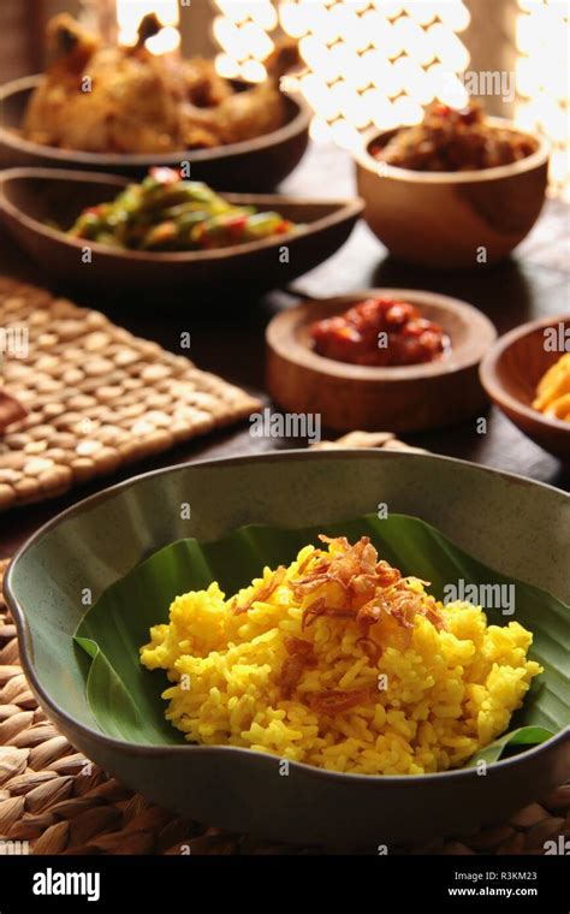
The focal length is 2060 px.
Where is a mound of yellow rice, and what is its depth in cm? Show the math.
Position in the image: (339, 668)
Edges: (141, 650), (541, 671)
Size in pixels = √((541 − 141)² + (671 − 650)²) = 401 px
True size ≈ 14.0 cm
Depth = focal length × true size / size in pixels = 2060 × 14.0 / 401 = 71.9 cm
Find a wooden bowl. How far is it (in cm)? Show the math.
Position in the image: (379, 385)
Edges: (268, 371), (475, 368)
Size in pixels = √((475 − 268)² + (371 − 368)²) = 207 px
True size ≈ 9.7 cm
Depth = focal length × true size / size in pixels = 2060 × 9.7 / 207 = 96.5 cm
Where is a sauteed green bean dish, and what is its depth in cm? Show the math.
Position in the image: (173, 217)
Edges: (79, 217), (296, 226)
Size in pixels = √((296 − 79)² + (226 − 217)²) = 217 px
True size ≈ 11.4 cm
Depth = focal length × true size / size in pixels = 2060 × 11.4 / 217 = 108.2 cm
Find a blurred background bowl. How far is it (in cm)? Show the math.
Position in the image: (451, 205)
Edges: (367, 205), (540, 207)
Size in pixels = √((540 − 367)² + (207 − 205)²) = 173 px
True size ≈ 9.3 cm
Depth = focal length × true size / size in pixels = 2060 × 9.3 / 173 = 110.7 cm
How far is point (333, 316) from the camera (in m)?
1.027
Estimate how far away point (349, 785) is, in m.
0.669
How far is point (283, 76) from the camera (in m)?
1.227
